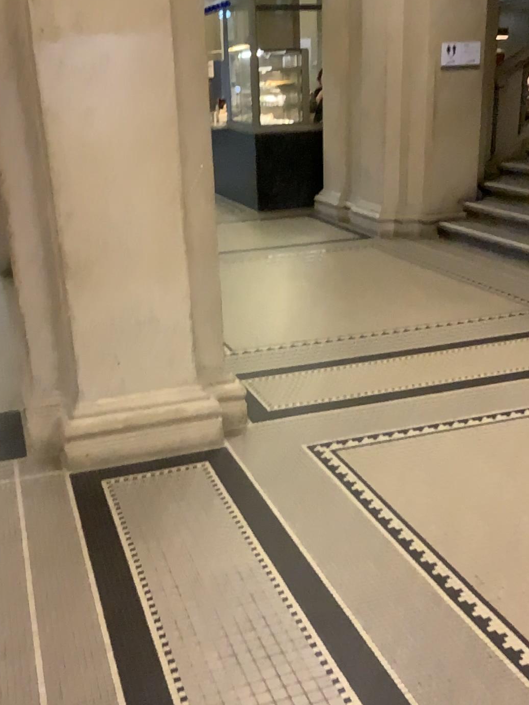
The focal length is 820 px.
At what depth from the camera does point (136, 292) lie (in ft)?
11.4

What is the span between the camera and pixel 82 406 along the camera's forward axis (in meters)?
3.57

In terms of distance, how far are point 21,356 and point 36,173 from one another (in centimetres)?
182

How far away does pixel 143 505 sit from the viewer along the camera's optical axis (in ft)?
10.5

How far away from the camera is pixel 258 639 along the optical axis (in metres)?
2.39

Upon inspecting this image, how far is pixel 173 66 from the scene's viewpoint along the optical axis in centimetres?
326

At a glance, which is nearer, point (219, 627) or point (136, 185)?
point (219, 627)

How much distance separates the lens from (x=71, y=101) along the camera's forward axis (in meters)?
3.21

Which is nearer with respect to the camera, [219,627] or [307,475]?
[219,627]

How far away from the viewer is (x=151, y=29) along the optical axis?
320 cm

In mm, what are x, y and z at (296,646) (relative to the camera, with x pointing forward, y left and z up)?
(2340, -92, -855)

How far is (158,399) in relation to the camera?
3.64 metres

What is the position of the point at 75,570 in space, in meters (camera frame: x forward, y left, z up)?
(2.76, 0.65, -0.74)

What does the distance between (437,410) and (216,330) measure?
1.14 metres

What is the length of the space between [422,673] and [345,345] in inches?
106

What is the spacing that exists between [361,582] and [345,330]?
8.11ft

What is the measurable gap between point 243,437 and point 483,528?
126 centimetres

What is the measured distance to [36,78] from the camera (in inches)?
124

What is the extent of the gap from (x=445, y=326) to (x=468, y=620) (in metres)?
2.78

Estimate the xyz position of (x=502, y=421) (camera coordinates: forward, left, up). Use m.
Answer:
(3.80, -1.11, -0.33)
